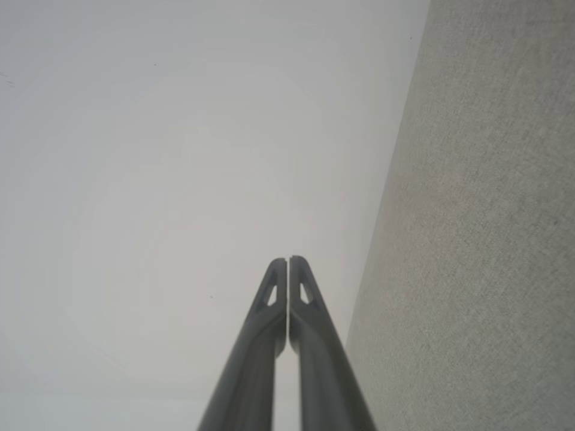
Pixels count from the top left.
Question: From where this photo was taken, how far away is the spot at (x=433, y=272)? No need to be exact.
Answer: 25 centimetres.

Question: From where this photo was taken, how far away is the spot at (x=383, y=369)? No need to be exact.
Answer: 36 centimetres.

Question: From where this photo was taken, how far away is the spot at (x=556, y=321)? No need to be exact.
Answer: 14 centimetres.

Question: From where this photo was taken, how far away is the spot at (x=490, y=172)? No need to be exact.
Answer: 19 centimetres.

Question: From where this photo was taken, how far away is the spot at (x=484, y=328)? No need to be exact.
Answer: 19 centimetres.

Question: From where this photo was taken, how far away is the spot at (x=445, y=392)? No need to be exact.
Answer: 23 centimetres.

